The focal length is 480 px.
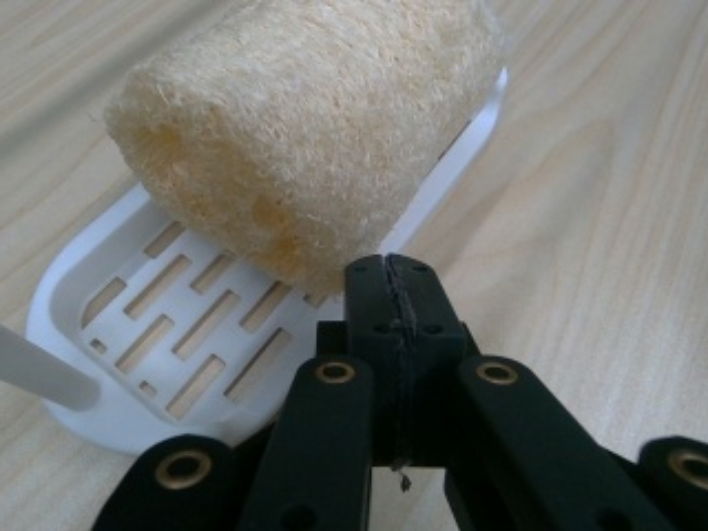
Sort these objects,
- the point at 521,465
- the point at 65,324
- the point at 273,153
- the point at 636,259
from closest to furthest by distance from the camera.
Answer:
the point at 521,465 → the point at 273,153 → the point at 65,324 → the point at 636,259

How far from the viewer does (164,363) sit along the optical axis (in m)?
0.121

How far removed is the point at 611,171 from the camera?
0.161 m

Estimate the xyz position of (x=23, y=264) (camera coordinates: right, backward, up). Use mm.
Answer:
(-94, -133, 0)

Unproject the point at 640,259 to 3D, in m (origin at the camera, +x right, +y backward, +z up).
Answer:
(0.086, -0.146, 0.002)

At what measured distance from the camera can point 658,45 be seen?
0.192 m

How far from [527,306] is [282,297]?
0.069 meters

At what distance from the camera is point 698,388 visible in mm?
129

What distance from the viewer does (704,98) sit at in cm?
17.9

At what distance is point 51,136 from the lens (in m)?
0.154

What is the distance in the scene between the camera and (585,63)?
0.609 ft

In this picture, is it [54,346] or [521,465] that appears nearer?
[521,465]

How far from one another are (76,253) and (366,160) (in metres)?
0.076

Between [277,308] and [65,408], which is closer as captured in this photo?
[65,408]

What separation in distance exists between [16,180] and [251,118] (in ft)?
0.337

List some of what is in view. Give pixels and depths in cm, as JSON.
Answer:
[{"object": "loofah", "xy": [317, 122], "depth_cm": 9.6}]

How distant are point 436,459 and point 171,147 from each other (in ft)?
0.259

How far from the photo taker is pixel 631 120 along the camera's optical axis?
173mm
